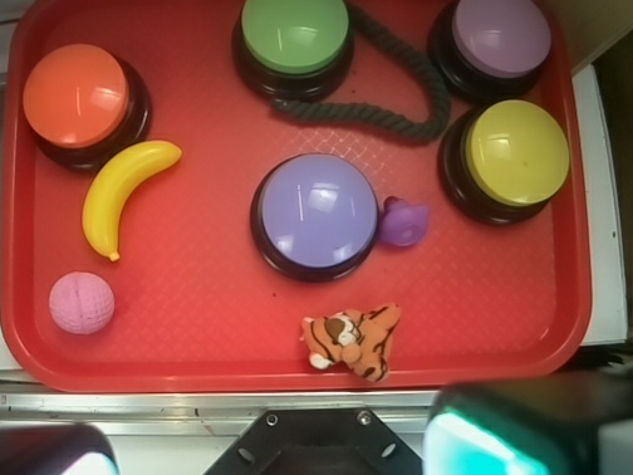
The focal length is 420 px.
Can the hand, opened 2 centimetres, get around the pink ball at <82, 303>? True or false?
false

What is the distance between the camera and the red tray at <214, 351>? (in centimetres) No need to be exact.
29

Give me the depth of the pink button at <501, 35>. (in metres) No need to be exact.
0.28

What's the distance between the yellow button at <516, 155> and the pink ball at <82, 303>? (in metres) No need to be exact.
0.30

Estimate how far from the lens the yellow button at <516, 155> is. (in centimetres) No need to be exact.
28

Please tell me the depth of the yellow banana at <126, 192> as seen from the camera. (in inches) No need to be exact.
11

